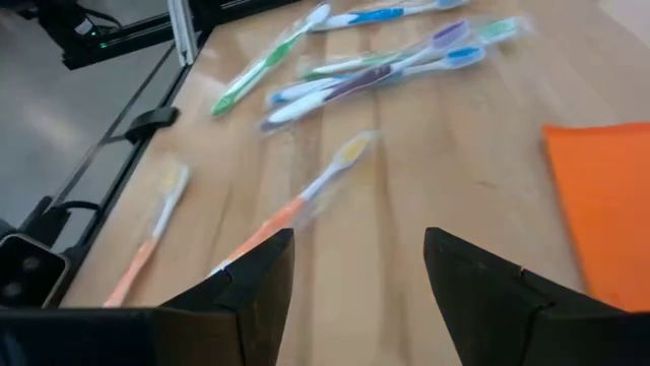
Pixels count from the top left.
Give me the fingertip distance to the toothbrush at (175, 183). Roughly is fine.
0.20 m.
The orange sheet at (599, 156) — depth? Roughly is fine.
0.18 m.
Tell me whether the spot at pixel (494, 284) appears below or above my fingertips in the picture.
Below.
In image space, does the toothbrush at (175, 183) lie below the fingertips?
No.
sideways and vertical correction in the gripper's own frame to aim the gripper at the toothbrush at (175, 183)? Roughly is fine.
0.13 m left and 0.04 m down.
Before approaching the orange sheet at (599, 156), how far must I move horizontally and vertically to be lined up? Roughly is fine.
0.14 m right and 0.01 m up.
